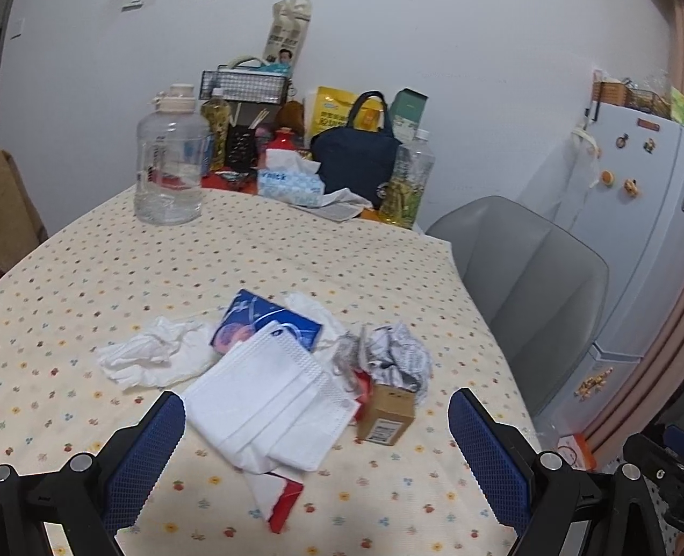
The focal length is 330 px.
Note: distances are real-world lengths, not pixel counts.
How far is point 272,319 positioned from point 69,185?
139.2 cm

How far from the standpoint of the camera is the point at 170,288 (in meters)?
0.340

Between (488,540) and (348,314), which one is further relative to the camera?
(348,314)

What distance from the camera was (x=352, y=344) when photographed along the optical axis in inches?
11.22

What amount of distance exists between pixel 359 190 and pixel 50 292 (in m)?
0.670

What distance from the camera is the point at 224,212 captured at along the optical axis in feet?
1.874

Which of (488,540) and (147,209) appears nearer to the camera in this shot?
(488,540)

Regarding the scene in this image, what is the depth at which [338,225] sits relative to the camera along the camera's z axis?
63.7 centimetres

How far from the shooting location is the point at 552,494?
0.050m

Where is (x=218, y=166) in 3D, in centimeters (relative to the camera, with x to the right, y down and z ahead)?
(-33.7, -31.6, 84.0)

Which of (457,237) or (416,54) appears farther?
(416,54)

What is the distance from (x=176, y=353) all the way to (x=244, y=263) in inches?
7.60

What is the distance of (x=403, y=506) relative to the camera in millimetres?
195

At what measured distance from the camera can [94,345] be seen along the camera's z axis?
0.236m

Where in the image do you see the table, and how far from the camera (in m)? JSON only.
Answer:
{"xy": [45, 333], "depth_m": 0.222}

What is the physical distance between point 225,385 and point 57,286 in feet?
0.896

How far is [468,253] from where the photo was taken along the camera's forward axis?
2.484 feet

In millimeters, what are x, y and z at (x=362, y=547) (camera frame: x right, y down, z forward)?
(18, 173, 161)
